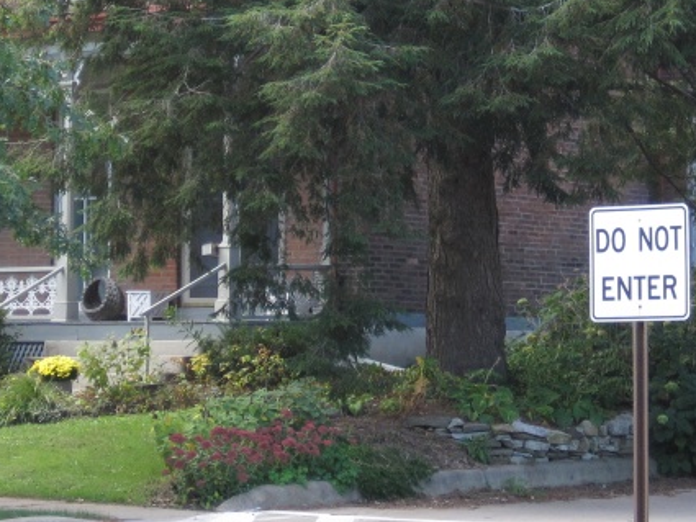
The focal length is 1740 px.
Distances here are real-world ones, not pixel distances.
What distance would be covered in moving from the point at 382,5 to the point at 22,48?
11.0ft

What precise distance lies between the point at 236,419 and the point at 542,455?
10.9 feet

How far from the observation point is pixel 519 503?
16234 mm

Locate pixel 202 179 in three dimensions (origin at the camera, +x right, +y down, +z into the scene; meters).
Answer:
(-1.37, -0.77, 16.51)

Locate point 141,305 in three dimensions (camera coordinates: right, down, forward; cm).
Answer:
(-261, 55, 2240)

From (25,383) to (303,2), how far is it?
6498mm

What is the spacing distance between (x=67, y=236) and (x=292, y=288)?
3.50 m

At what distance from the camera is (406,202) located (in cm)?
1732

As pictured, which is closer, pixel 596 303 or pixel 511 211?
pixel 596 303

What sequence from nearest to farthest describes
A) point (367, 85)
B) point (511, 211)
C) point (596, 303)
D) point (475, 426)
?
point (596, 303), point (367, 85), point (475, 426), point (511, 211)

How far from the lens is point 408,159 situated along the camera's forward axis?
1625 centimetres

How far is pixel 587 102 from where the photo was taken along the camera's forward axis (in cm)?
1610

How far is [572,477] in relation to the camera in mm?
17403

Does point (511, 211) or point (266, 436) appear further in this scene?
point (511, 211)

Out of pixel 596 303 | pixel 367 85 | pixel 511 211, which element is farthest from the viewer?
pixel 511 211

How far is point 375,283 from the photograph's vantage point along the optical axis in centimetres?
2078

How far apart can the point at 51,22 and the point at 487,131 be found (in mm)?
4552

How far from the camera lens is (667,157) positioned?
17237mm

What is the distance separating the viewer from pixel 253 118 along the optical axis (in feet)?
54.3

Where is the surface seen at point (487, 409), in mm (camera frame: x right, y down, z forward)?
(1392, 1484, 17496)

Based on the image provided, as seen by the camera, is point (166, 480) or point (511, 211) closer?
point (166, 480)

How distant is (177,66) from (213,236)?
6.34 metres

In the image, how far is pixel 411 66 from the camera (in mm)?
15985
